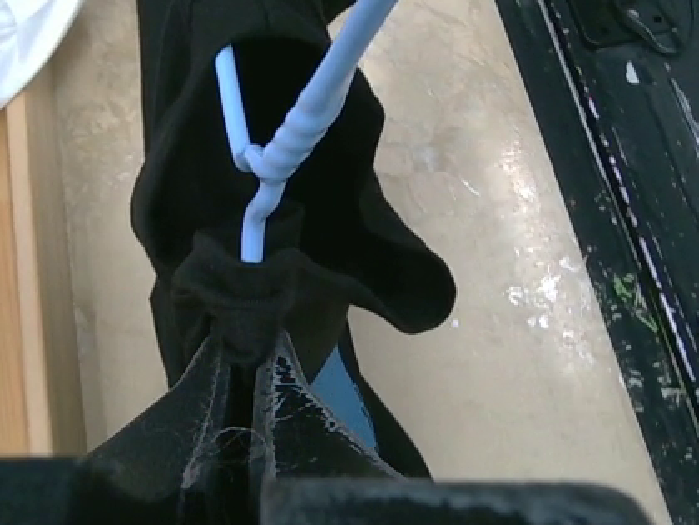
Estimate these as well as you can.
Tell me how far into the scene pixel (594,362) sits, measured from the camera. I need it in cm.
The depth is 44.8 cm.
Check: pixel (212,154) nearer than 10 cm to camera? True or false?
false
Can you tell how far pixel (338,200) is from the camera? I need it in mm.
I'd estimate 193 mm.
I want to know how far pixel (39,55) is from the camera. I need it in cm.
About 43.7 cm.
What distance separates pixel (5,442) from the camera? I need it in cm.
It's about 42.6 cm away.
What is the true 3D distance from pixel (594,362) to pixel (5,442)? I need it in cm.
40.2 cm
